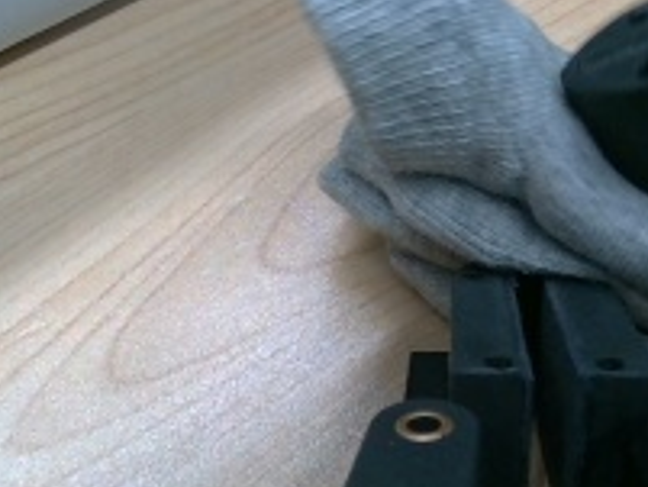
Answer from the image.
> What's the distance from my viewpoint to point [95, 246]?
12.6 centimetres
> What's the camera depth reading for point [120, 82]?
14.9 centimetres
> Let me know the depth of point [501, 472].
6.8 centimetres
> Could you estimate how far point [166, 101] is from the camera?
14.5 centimetres
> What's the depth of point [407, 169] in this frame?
8.6 centimetres
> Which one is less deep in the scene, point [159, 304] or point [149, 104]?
point [159, 304]
